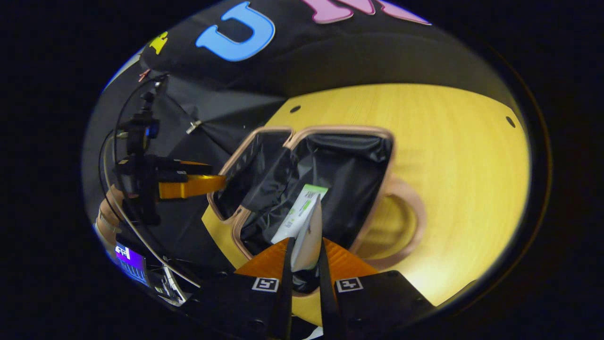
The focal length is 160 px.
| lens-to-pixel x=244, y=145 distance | 44 centimetres |
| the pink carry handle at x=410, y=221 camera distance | 18 centimetres |
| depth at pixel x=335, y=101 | 47 centimetres |
